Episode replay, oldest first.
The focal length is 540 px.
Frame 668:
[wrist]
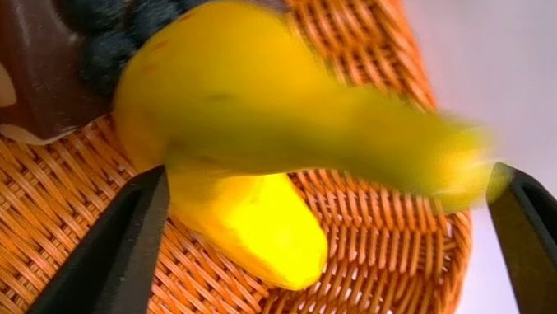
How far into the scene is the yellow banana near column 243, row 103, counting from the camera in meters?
0.122m
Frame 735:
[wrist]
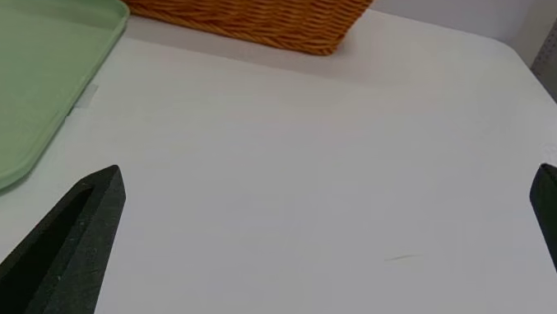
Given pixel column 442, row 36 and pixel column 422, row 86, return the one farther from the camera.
Pixel column 442, row 36
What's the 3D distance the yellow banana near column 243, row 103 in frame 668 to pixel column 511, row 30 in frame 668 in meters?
0.182m
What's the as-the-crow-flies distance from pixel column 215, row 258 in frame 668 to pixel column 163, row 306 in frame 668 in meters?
0.033m
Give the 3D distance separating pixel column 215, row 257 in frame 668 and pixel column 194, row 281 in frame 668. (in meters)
0.015m
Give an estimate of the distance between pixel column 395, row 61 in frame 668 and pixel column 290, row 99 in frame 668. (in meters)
0.100m
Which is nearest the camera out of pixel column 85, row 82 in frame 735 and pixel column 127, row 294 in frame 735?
Pixel column 127, row 294 in frame 735
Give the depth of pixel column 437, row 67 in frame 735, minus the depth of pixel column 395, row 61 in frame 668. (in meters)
0.324m
